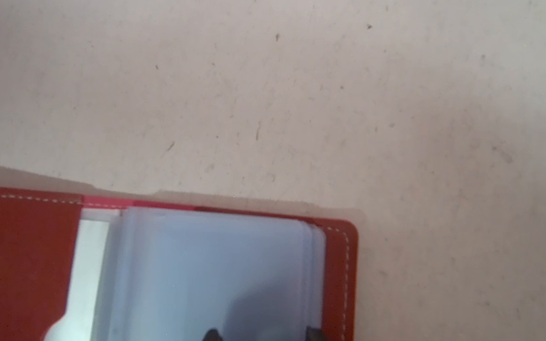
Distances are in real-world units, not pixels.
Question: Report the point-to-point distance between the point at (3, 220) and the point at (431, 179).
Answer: ~0.15 m.

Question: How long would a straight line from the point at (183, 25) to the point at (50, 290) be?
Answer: ~0.11 m.

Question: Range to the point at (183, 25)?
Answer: ~0.13 m.

